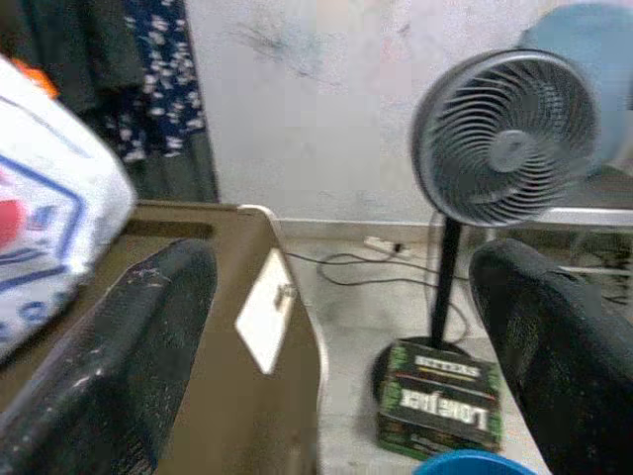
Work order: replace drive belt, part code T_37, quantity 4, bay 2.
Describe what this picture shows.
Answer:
A robot gripper's view of a room with a pale wall and floor, where a standing fan is behind a printed box and a brown piece of furniture or container is on the left.
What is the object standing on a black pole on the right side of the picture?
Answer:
An electric fan
Is pixel (106, 297) less than 40 mm away from where the picture was taken?
Answer:
No.
Tell me the distance from the camera to the fan @ (505, 138).
Answer:
564 mm.
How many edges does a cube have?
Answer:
12 edges
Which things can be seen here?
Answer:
A fan, a printed box, a brown container or cabinet, a white bag, hanging clothes, cables and two black gripper fingers.
Tell me: pixel (584, 305) or pixel (496, 102), which is nearer the camera?
Answer:
Pixel (584, 305).
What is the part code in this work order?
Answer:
T_37
